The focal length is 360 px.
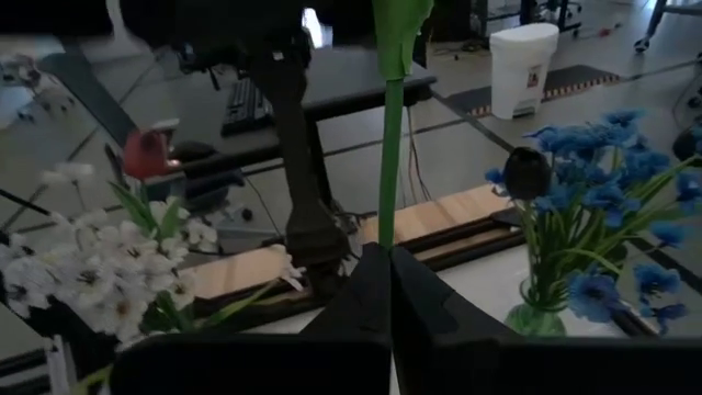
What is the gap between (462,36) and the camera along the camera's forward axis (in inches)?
176.80

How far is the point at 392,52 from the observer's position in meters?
0.095

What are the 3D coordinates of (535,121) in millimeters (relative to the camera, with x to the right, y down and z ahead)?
(1357, -584, 2660)

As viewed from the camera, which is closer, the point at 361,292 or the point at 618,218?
the point at 361,292

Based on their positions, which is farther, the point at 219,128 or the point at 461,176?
the point at 461,176

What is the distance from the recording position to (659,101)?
8.551 ft

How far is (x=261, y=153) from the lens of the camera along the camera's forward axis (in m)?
0.938

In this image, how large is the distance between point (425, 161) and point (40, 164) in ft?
11.534

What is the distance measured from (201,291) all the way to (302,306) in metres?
0.199

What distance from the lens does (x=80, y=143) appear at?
3.559 metres

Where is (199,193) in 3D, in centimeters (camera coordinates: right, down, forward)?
(-65.7, -2.3, 149.7)

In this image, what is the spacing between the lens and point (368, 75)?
1035mm

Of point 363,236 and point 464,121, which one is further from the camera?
point 464,121

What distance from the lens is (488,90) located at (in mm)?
3236

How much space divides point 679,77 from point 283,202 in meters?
3.287

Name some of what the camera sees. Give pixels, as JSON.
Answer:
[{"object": "green stem", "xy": [387, 154]}]

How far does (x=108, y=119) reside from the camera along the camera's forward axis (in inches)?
53.45

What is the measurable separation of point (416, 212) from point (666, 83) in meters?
3.276
